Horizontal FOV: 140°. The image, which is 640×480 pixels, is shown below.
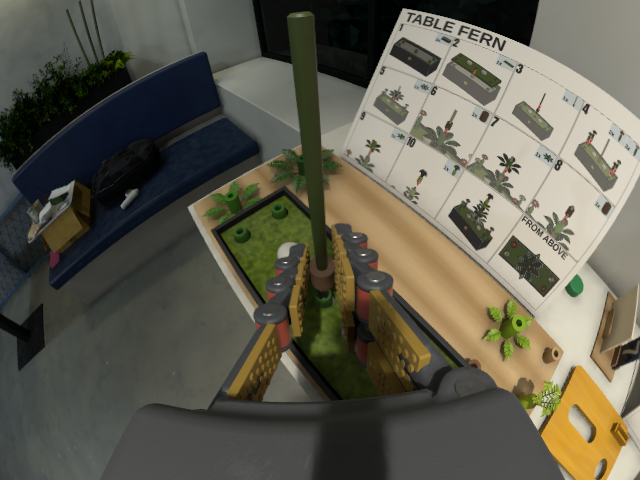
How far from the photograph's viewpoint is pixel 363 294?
0.323 ft

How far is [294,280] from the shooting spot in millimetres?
138

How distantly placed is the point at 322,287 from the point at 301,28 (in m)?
0.16

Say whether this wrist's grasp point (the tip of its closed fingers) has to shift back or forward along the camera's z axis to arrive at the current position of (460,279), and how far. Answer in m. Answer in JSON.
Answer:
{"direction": "forward", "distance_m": 0.132}

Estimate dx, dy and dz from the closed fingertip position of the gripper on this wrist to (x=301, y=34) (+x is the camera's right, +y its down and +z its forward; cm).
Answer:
(-0.7, -7.7, -10.8)

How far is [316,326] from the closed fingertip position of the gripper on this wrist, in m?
0.07

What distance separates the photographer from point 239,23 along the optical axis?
139.9 cm

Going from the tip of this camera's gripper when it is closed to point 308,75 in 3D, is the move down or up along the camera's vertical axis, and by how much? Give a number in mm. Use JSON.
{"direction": "up", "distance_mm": 69}

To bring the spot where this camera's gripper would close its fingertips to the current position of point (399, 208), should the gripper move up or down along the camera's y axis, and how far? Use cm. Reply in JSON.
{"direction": "up", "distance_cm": 6.4}

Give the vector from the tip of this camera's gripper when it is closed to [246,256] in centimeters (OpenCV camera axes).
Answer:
(-7.4, 0.0, 8.4)

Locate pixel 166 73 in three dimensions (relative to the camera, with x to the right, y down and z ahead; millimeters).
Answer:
(-908, -985, 1136)

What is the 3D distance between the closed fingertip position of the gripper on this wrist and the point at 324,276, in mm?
11

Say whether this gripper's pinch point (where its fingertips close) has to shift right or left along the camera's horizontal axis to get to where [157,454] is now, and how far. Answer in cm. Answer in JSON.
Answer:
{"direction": "left", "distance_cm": 3.2}

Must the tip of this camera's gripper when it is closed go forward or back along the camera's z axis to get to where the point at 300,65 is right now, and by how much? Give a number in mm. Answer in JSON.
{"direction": "back", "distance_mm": 99}

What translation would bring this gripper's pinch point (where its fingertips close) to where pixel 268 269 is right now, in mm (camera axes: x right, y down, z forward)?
(-50, 11, 74)

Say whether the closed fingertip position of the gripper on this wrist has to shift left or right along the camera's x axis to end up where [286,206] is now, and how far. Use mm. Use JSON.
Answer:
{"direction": "left", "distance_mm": 38}

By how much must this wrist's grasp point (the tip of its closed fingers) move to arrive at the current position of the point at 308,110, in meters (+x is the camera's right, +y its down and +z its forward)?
(-0.005, -0.062, -0.086)

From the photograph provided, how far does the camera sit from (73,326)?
1.13 metres
